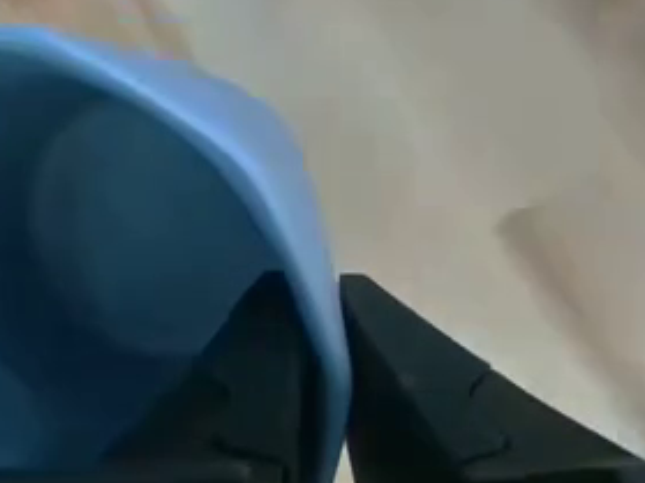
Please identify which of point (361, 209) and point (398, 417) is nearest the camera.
Point (398, 417).

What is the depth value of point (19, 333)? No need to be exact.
About 15 cm.

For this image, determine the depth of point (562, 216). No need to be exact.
About 20 cm.

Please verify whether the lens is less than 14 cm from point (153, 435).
Yes.

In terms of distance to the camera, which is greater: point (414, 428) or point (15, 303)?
Point (15, 303).

